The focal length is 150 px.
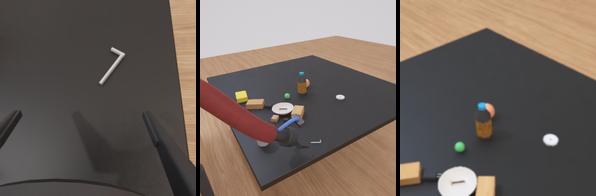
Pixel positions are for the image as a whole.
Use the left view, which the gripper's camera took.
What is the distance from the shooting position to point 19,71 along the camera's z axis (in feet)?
0.65

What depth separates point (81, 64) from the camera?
188mm

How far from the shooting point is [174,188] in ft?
0.26

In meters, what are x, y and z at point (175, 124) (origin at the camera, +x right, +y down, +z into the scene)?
(0.079, 0.027, 0.149)

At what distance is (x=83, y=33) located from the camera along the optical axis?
204mm

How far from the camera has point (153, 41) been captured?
18.4 centimetres

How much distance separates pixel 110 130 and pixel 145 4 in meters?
0.18

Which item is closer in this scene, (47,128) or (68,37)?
(47,128)

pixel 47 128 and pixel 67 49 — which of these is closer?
pixel 47 128

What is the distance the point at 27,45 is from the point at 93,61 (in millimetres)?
103

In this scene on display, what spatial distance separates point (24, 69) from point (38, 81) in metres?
0.03

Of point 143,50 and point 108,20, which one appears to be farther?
point 108,20

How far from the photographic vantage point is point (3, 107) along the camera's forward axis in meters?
0.18

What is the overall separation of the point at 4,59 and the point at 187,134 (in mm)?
818

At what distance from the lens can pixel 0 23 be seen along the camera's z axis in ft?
0.77

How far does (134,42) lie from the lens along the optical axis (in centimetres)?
18.8

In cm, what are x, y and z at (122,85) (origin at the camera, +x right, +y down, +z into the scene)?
(2.8, -1.5, 17.1)
